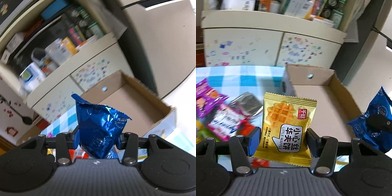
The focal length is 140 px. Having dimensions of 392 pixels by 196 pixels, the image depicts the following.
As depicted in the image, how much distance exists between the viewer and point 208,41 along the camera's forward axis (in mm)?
339

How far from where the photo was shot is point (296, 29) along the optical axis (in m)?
0.419

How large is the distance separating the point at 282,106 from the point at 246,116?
0.181 metres

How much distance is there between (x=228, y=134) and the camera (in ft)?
0.794

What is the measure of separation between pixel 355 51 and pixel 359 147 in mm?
575

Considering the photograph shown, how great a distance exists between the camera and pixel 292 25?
0.403 m

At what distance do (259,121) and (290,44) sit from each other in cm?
29.4

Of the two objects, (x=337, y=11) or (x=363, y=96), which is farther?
(x=363, y=96)

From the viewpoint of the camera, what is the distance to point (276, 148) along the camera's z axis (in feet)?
0.439

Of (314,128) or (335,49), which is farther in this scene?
(335,49)

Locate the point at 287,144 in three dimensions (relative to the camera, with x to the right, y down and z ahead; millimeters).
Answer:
(-6, 48, 135)

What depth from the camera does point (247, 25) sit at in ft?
1.165

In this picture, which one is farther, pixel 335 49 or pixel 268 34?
pixel 335 49

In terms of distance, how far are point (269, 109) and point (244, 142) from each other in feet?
0.180

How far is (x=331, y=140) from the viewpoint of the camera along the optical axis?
96 millimetres

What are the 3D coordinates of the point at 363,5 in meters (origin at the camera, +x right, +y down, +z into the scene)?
(0.284, -0.365, 0.394)

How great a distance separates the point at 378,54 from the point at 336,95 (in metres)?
0.291

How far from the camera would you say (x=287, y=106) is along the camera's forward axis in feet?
0.485

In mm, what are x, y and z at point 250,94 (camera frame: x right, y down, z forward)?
(-112, -8, 332)

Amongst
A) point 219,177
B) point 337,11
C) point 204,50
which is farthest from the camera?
point 337,11

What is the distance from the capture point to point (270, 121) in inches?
5.61

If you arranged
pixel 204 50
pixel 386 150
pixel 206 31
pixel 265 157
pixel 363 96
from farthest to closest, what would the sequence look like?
pixel 363 96
pixel 204 50
pixel 206 31
pixel 386 150
pixel 265 157

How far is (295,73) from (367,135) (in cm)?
29.4
